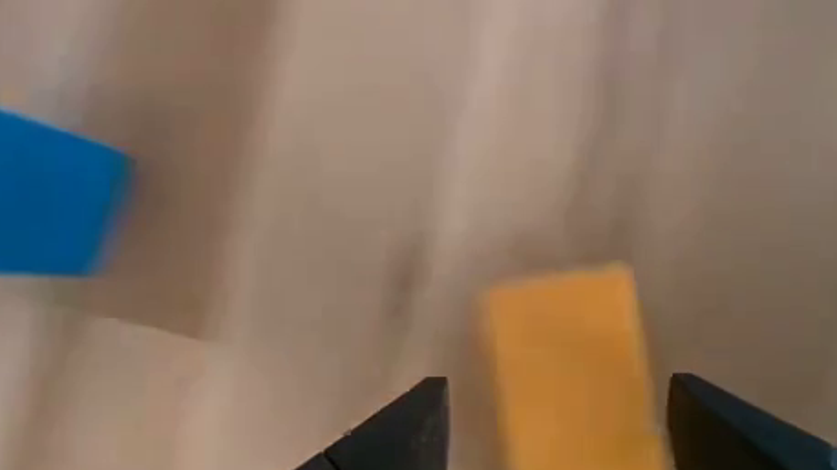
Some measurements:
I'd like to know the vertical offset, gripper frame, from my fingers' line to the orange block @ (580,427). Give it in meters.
0.008 m down
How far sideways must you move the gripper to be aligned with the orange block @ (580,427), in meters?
0.004 m right
